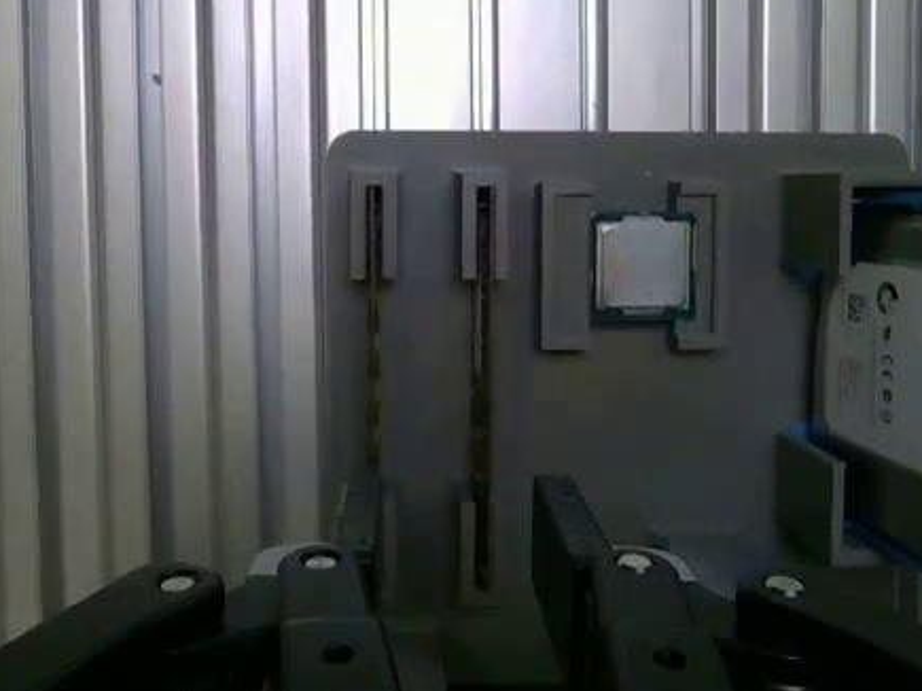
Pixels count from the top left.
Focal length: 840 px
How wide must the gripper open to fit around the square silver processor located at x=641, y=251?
3.2 centimetres
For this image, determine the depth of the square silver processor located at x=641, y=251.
28.1 centimetres
